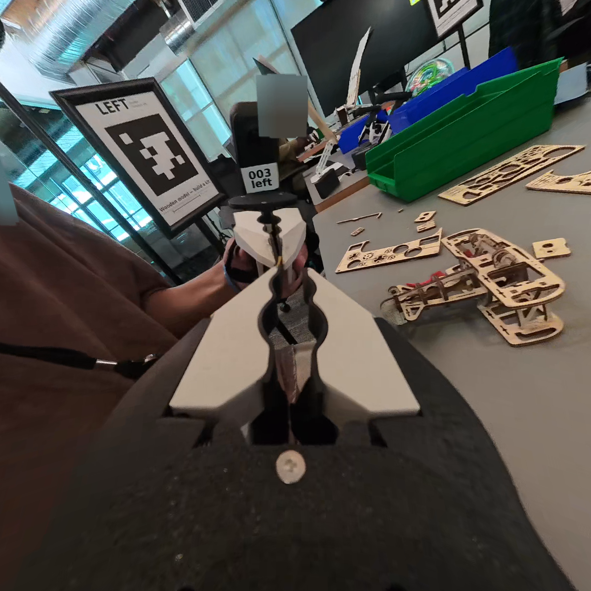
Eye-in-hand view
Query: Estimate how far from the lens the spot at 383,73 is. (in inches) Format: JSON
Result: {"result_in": 118.7}
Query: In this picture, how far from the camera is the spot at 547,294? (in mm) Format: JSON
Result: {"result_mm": 182}
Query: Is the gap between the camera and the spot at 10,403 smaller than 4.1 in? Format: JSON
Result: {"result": false}
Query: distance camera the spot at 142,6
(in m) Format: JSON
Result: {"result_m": 3.397}
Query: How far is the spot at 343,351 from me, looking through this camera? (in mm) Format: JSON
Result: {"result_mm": 81}
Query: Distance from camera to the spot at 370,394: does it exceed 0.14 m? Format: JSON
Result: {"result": false}
